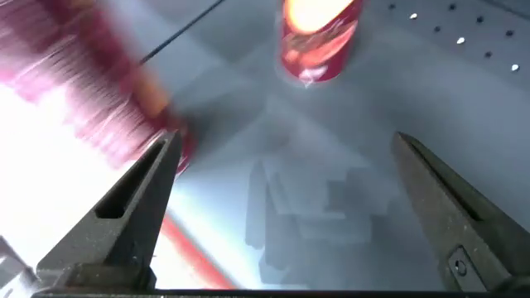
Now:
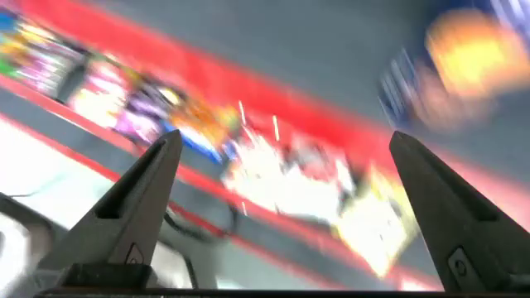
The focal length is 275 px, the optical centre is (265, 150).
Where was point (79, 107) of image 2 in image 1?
hidden
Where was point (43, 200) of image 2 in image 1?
hidden
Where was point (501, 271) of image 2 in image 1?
on the gripper
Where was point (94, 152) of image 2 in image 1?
hidden
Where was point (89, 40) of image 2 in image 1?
hidden
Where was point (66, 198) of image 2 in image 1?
hidden
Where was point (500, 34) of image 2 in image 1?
out of view
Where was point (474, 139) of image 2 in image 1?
out of view
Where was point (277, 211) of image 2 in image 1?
out of view
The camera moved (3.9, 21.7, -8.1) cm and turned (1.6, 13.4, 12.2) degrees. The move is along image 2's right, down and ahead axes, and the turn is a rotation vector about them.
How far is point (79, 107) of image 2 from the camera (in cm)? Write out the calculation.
In image 1: hidden, so can't triangulate
Depth ≈ 68.5 cm
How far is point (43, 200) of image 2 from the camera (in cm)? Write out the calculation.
In image 1: hidden, so can't triangulate
Depth ≈ 108.8 cm
